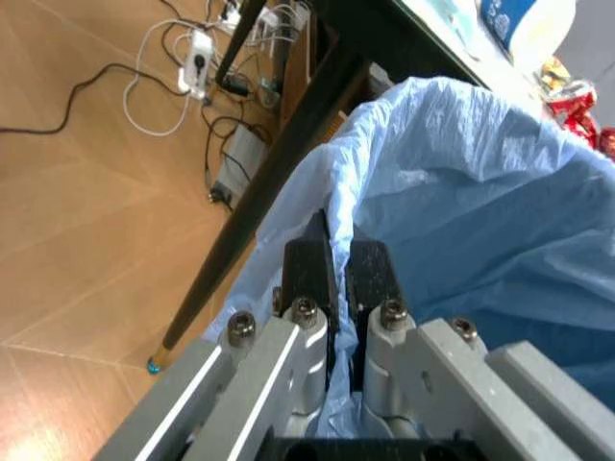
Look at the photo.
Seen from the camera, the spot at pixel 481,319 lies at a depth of 9.3in.
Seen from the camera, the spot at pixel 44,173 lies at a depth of 30.5in.
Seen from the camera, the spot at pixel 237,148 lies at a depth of 44.0in.
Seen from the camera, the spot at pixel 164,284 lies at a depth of 32.6in.
